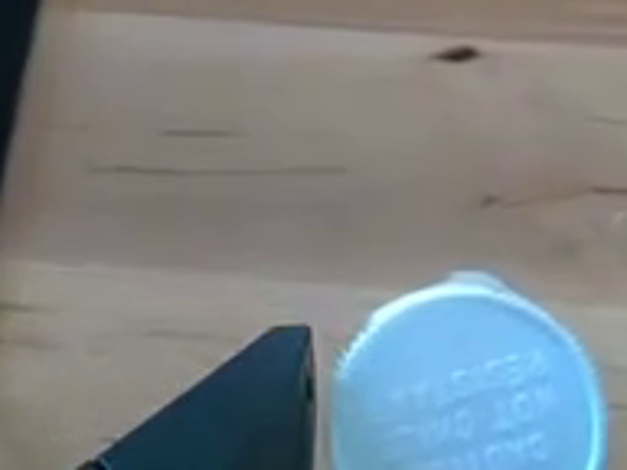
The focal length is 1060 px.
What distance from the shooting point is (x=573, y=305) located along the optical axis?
6.45 inches

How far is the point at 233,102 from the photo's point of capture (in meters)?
0.18

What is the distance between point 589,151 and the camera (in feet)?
0.56

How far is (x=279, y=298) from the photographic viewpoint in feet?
0.56

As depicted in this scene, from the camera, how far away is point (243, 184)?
17.6 cm

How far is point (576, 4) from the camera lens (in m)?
0.18

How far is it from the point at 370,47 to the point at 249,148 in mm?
27

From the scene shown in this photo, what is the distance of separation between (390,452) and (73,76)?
0.11 m

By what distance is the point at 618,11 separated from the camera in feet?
0.58

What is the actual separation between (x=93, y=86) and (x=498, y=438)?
4.37 inches

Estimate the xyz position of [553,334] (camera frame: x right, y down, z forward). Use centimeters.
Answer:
(2.3, 0.9, 10.1)

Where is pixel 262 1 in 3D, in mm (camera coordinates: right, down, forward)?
(-8, -41, 186)

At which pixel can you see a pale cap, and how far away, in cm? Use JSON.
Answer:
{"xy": [468, 425], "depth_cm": 9.9}

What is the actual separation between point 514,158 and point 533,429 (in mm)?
80

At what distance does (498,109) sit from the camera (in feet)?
0.57
